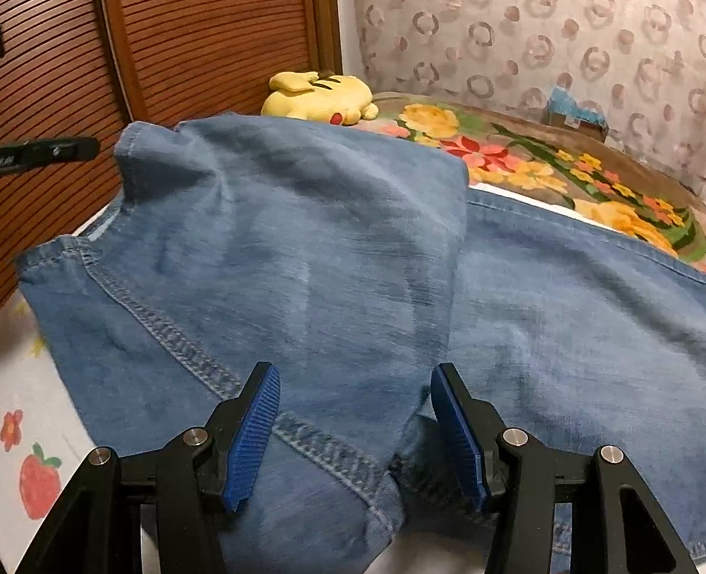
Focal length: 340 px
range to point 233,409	90 mm.
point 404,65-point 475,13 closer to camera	Point 475,13.
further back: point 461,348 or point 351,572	Point 461,348.
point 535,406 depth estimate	123 mm.
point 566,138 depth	966 mm.
